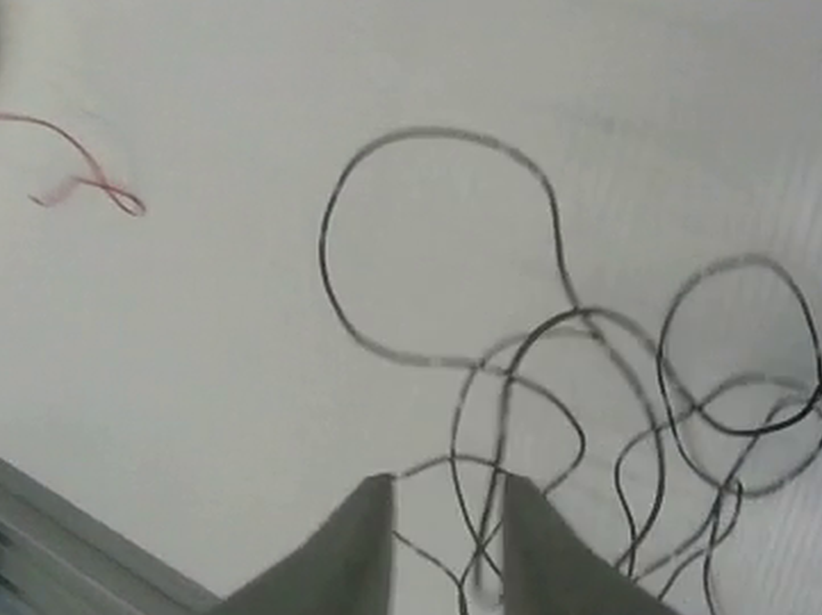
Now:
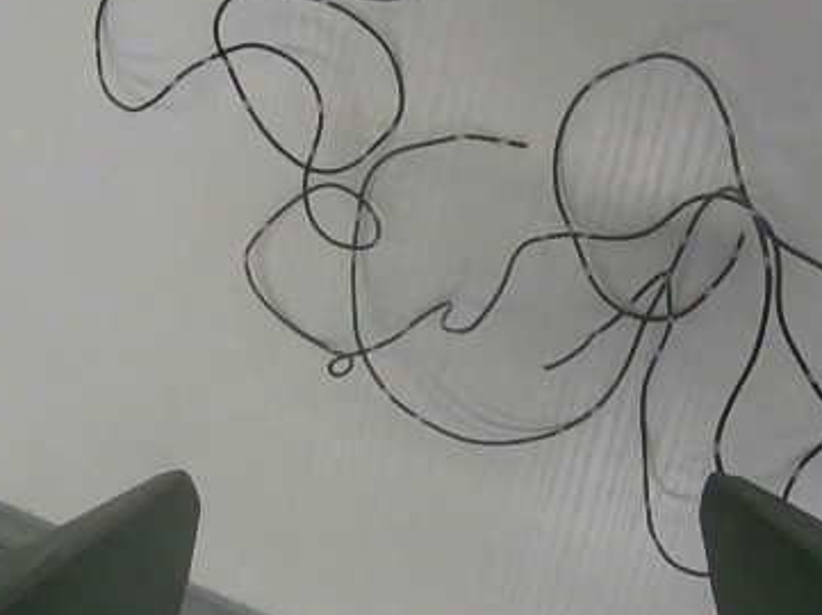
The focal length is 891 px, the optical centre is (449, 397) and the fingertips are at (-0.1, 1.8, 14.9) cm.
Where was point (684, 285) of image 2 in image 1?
[763, 473]
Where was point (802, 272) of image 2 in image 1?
out of view
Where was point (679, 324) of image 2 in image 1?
[755, 502]
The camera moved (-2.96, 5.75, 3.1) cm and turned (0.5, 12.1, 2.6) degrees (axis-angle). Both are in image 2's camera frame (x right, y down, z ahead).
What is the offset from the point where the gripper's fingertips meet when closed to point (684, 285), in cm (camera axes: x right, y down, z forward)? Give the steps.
Match in image 1: (763, 473)
Lens distortion: small
With the camera's turn undone = (763, 473) rotated by (-0.5, -12.1, -2.6) degrees = (567, 467)
Parallax in y = 467 - 285 = 182 px
Pixels from centre = 467 - 397 = 70 px
Depth = (focal length * move down - pixels from centre * move ahead) / parallax = (891 * 5.75 - 70 * 3.1) / 182 = (5123.25 - 217) / 182 = 4906.25 / 182 = 27.0 cm
Right of the camera = (x - centre x) * depth / focal length = (684 - 449) * 27.0 / 891 = 7.1 cm
Down from the camera = (y - centre y) * depth / focal length = (285 - 397) * 27.0 / 891 = -3.4 cm
Offset = (right, down, depth) - fingertips = (7.1, -3.4, 27.0) - (-0.1, 1.8, 14.9) = (7.2, -5.2, 12.1) cm
Between the fingers? no
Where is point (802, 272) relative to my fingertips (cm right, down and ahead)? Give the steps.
Match in image 1: out of view, so can't triangulate
Estimated depth ≈ 25.4 cm
Right of the camera = (x - centre x) * depth / focal length = (802 - 449) * 25.4 / 891 = 10.1 cm
Down from the camera = (y - centre y) * depth / focal length = (272 - 397) * 25.4 / 891 = -3.6 cm
Offset = (right, down, depth) - fingertips = (10.1, -3.6, 25.4) - (-0.1, 1.8, 14.9) = (10.2, -5.4, 10.5) cm
Between the fingers? no
